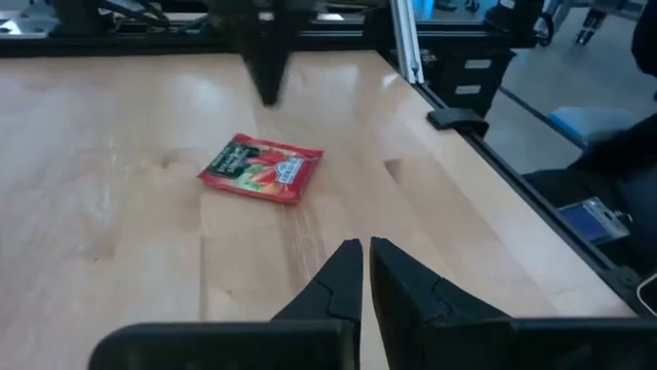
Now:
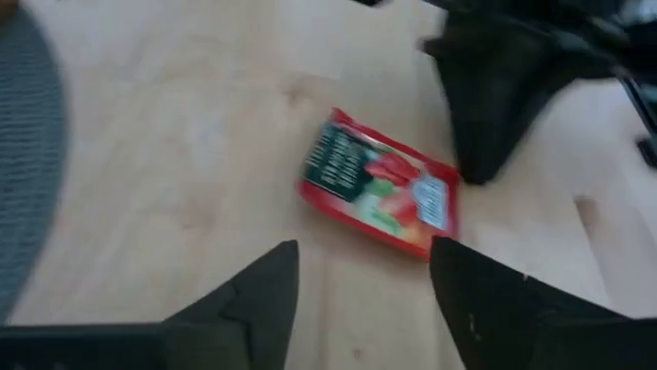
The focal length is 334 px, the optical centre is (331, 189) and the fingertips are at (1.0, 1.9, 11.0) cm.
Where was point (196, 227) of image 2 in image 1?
[102, 257]
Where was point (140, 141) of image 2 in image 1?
[50, 222]
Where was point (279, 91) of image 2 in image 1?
[154, 164]
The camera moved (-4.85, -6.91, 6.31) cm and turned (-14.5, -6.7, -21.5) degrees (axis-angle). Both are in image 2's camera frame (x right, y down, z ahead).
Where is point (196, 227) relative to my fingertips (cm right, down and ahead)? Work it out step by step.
Match in image 1: (102, 257)
Lens distortion: small
Without the rotation = (102, 257) rotated by (14.5, 6.7, 21.5) degrees = (159, 95)
Shift in y = 95 − 227 = -132 px
Pixels from centre = 95 − 189 = -94 px
Depth = (focal length × move down − pixels from centre × move ahead) ÷ shift = (334 × (-6.91) − (-94) × 6.31) ÷ (-132) = (-2307.94 − (-593.14)) ÷ (-132) = -1714.8 ÷ (-132) = 13.0 cm
Right of the camera = (x − centre x) × depth ÷ focal length = (196 − 331) × 13.0 ÷ 334 = -5.3 cm
Down from the camera = (y − centre y) × depth ÷ focal length = (227 − 189) × 13.0 ÷ 334 = 1.5 cm
From the fingertips = (right, down, depth) − fingertips = (-5.3, 1.5, 13.0) − (1.0, 1.9, 11.0) = (-6.3, -0.4, 2.0) cm
Between the fingers? no
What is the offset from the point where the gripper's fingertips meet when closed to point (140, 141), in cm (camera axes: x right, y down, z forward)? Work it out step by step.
Match in image 1: (50, 222)
Lens distortion: small
Without the rotation = (50, 222) rotated by (14.5, 6.7, 21.5) degrees = (122, 45)
Shift in y = 45 − 141 = -96 px
Pixels from centre = 45 − 189 = -144 px
Depth = (focal length × move down − pixels from centre × move ahead) ÷ shift = (334 × (-6.91) − (-144) × 6.31) ÷ (-96) = (-2307.94 − (-908.64)) ÷ (-96) = -1399.3 ÷ (-96) = 14.6 cm
Right of the camera = (x − centre x) × depth ÷ focal length = (140 − 331) × 14.6 ÷ 334 = -8.3 cm
Down from the camera = (y − centre y) × depth ÷ focal length = (141 − 189) × 14.6 ÷ 334 = -2.1 cm
From the fingertips = (right, down, depth) − fingertips = (-8.3, -2.1, 14.6) − (1.0, 1.9, 11.0) = (-9.3, -4.0, 3.6) cm
Between the fingers? no
